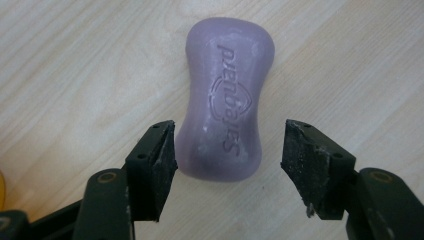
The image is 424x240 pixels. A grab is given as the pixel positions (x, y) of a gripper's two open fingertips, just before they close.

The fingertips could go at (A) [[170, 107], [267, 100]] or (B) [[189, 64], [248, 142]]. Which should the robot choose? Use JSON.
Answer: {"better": "A", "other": "too_narrow"}

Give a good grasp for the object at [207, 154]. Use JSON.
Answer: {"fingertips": [[169, 98], [266, 108]]}

